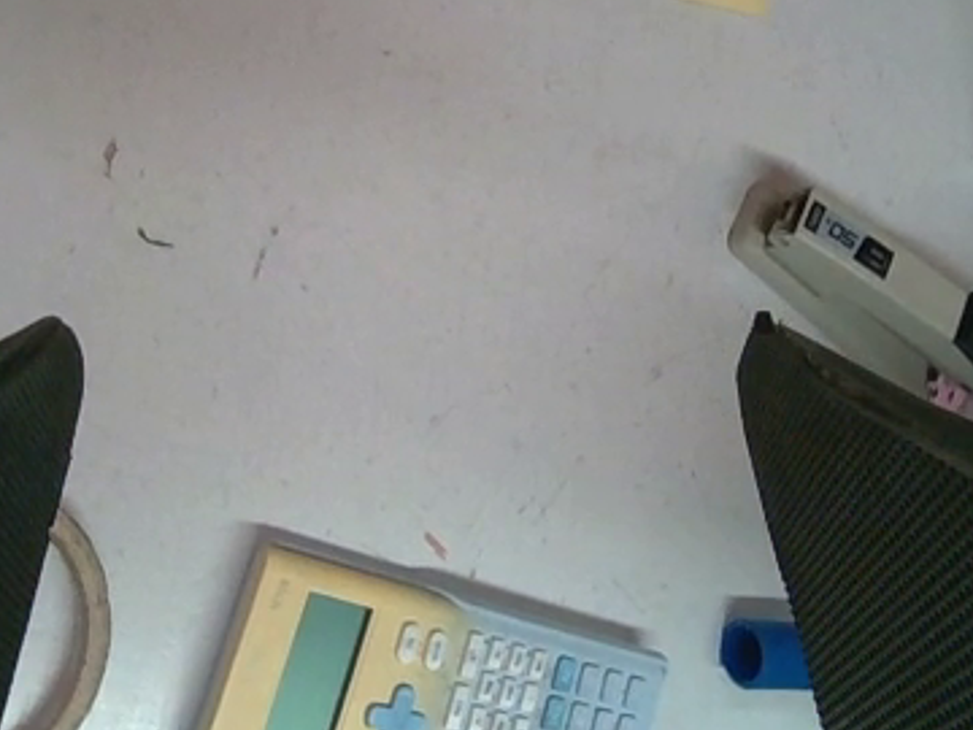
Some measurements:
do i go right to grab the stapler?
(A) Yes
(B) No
A
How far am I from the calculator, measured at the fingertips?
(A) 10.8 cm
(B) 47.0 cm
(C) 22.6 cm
C
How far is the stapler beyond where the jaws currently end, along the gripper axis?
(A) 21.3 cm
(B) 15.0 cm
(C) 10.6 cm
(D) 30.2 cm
B
